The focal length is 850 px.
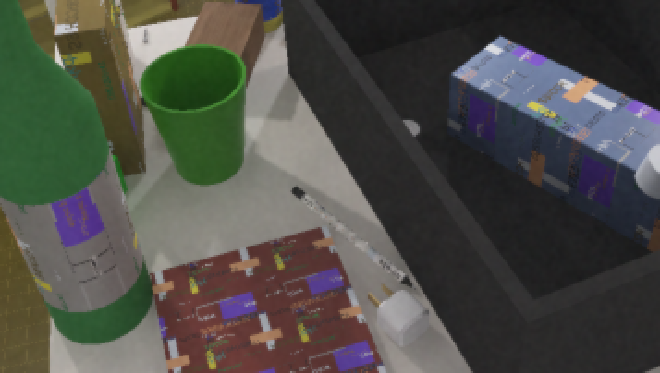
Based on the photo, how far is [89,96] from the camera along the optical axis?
0.519 m

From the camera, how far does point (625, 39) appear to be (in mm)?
787

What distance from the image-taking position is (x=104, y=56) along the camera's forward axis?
2.115 ft

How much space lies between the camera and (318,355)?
600 millimetres

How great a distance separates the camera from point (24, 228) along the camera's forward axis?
535 mm

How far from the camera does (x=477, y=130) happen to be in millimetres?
717

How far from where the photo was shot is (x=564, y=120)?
0.655m

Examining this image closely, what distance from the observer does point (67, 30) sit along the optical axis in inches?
24.65
